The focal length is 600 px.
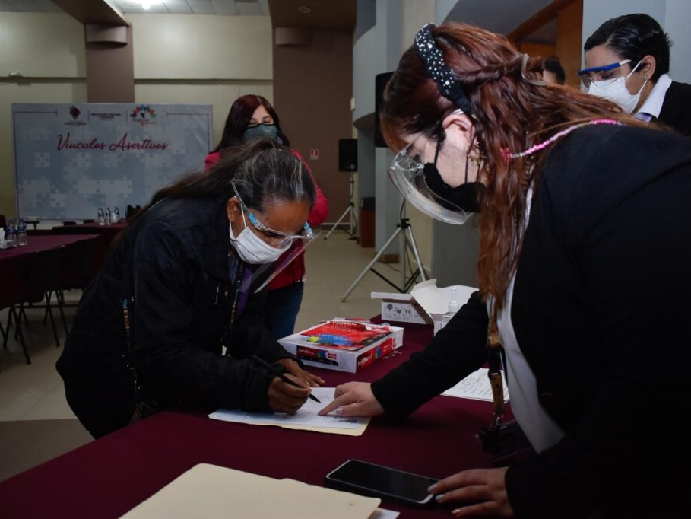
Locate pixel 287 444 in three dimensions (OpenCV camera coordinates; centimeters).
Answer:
(-10, 31, 101)

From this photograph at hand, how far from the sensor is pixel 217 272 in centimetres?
128

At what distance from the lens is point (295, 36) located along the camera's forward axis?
436 inches

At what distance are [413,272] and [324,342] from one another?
200 inches

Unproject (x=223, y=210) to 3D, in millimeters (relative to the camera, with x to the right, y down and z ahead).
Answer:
(-273, -109, 1347)

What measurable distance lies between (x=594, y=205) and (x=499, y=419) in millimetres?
451

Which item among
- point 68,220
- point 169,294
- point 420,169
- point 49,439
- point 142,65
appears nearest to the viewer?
point 420,169

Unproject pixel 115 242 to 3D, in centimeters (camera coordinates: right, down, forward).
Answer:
(-54, -4, 141)

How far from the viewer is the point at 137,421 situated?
3.58ft

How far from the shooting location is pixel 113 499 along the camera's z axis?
2.67 feet

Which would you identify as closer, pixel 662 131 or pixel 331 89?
pixel 662 131

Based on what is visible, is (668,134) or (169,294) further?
(169,294)

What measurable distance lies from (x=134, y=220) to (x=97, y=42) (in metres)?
11.0

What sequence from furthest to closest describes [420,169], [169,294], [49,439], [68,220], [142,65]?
[142,65] > [68,220] > [49,439] > [169,294] > [420,169]

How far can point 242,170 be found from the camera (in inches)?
54.0

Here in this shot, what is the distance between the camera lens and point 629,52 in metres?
1.89

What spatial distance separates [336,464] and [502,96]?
59 centimetres

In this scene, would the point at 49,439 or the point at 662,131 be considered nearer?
the point at 662,131

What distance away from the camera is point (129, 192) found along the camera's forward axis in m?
9.62

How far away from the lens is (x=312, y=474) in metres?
0.90

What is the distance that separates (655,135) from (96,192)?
9.93 m

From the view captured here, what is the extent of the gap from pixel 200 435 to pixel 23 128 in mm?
9961

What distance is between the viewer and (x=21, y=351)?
3.99 metres
